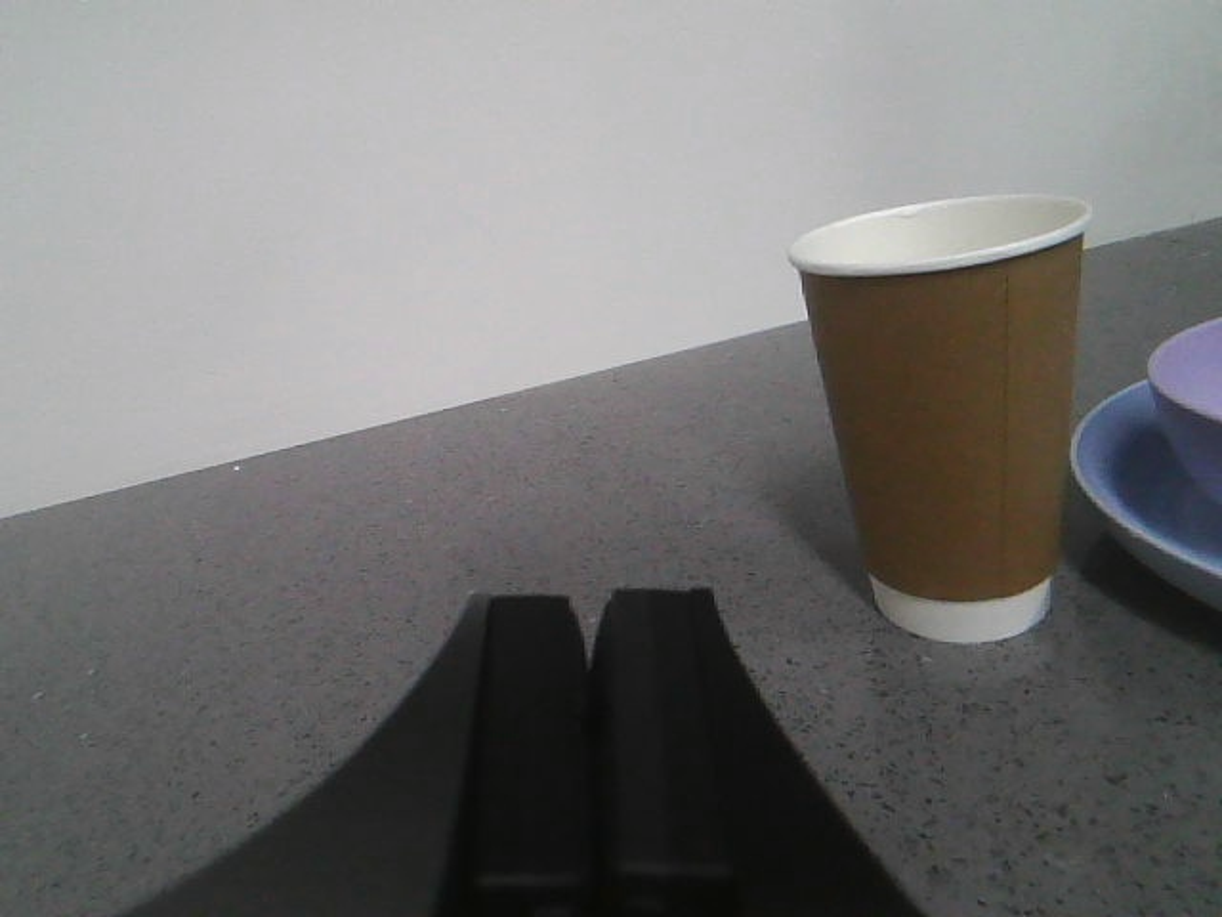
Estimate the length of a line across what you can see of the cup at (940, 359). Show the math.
True size ≈ 15.0 cm
Endpoints: (940, 201), (940, 640)
Size in the image = 640 - 201 = 439 px
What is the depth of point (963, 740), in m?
0.270
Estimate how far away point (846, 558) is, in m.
0.374
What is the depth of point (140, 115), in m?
0.587
